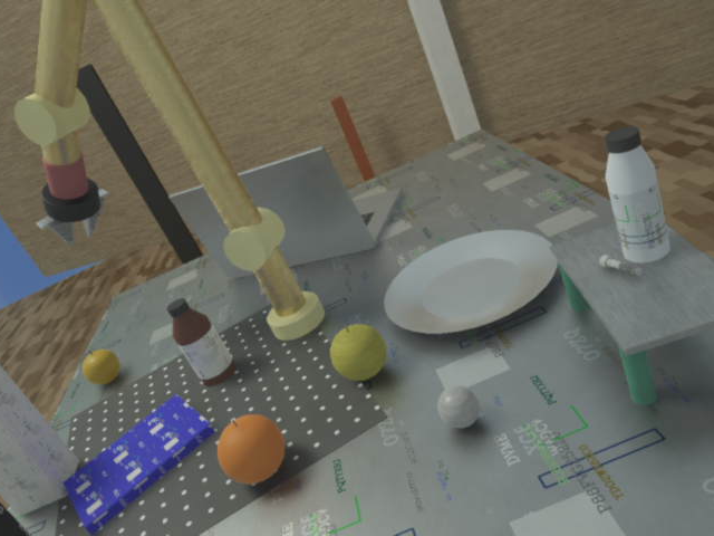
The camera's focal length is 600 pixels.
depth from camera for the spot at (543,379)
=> 0.640 m
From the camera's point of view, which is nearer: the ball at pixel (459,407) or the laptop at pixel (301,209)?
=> the ball
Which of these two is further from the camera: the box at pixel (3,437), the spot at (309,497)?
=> the box at pixel (3,437)
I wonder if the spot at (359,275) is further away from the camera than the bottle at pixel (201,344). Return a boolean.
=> true
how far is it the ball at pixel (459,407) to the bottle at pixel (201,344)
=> 0.417 m
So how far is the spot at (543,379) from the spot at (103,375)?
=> 0.739 m
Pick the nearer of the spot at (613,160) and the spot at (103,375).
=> the spot at (613,160)
